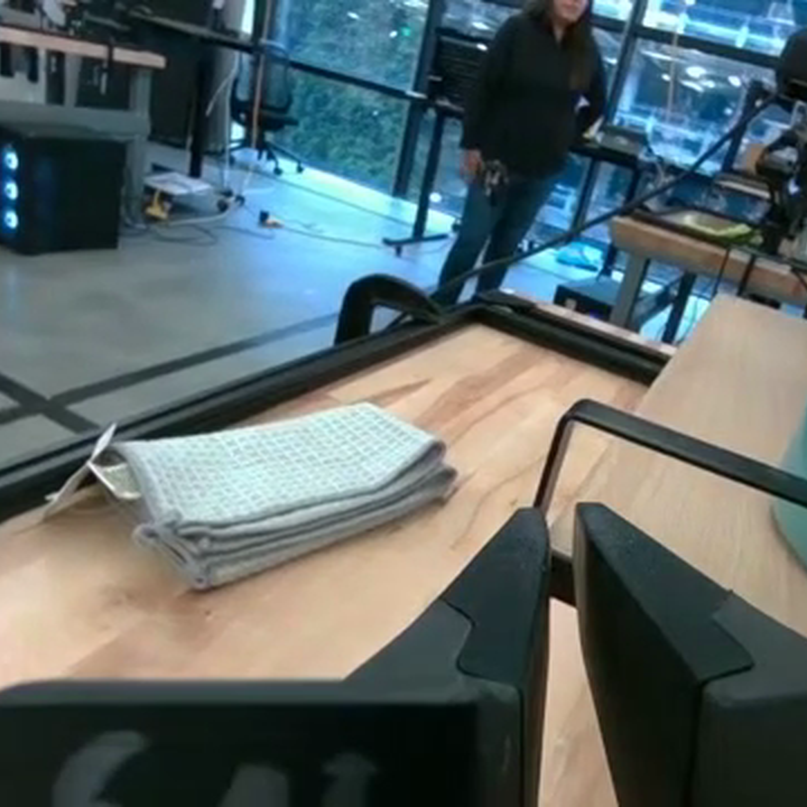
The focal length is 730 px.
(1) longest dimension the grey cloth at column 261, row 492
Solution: 17.9 centimeters
